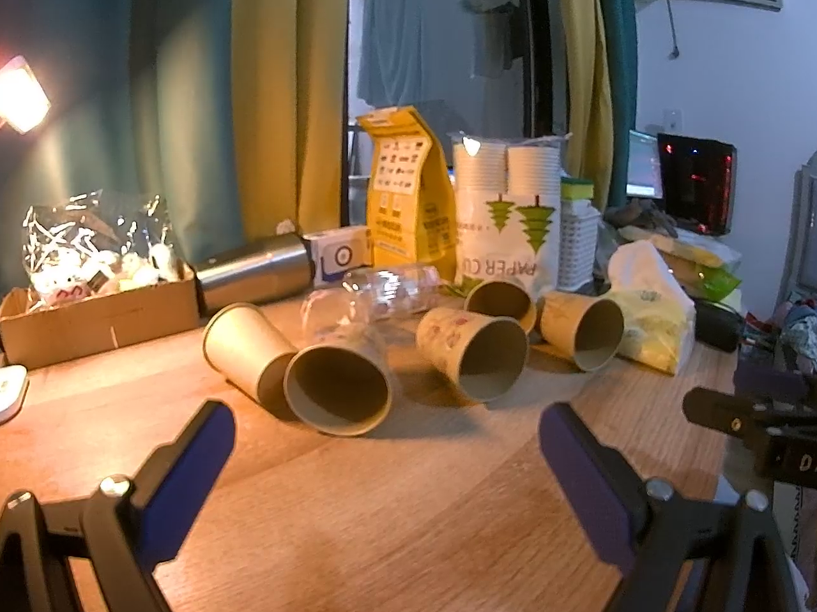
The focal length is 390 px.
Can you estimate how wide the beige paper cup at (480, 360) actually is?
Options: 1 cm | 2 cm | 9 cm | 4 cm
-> 9 cm
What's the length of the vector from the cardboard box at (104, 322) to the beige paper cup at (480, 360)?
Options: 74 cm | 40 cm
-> 40 cm
